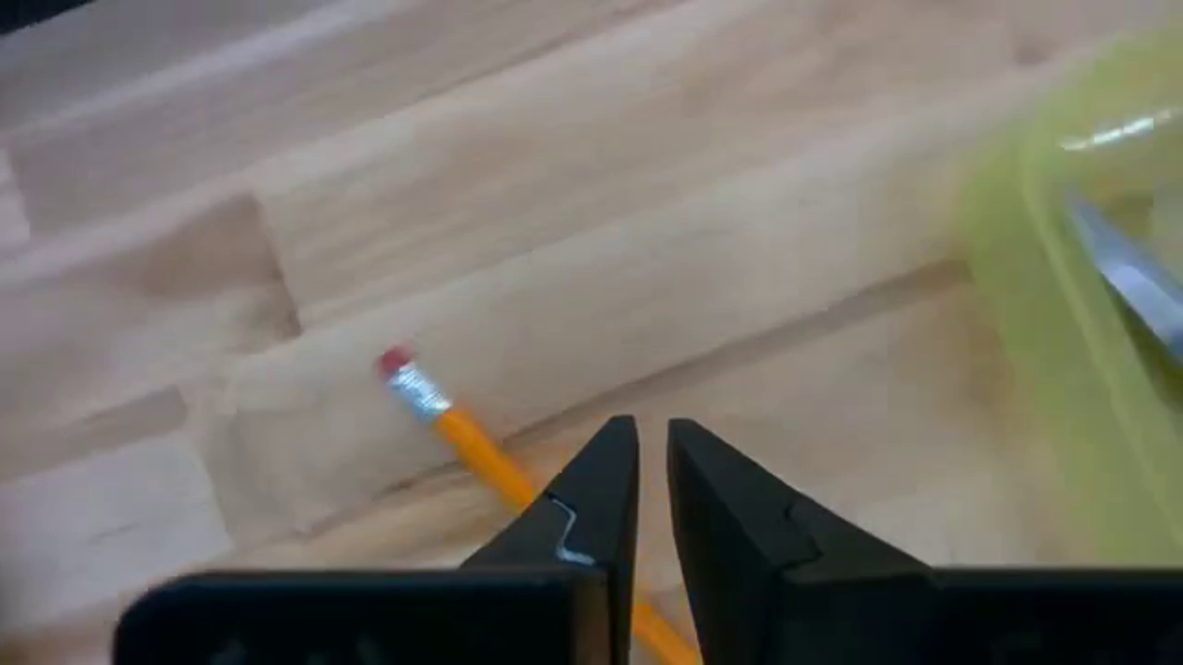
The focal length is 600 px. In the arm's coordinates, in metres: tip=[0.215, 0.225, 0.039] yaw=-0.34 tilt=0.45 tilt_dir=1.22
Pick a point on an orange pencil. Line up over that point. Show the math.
Orange pencil: at (463, 429)
Where the gripper would land: (638, 433)
Error right in the image ≈ -0.042 m
Error up in the image ≈ 0.001 m
Image right, in the arm's axes = (cos(yaw), sin(yaw)) = (cos(-0.34), sin(-0.34)) = (0.943, -0.333)
Image up, in the arm's axes = (-sin(yaw), cos(yaw)) = (0.333, 0.943)
Move = error right * image right + error up * image up = -0.042 * (0.943, -0.333) + 0.001 * (0.333, 0.943) = (-0.039, 0.015) m
Goal = tip + move = (0.215, 0.225) + (-0.039, 0.015) = (0.176, 0.240) m
Distance to move = sqrt((-0.039)^2 + 0.015^2) = 0.042 m
Lined up to begin with (within 0.02 m)? 0.042 >= 0.02, so no
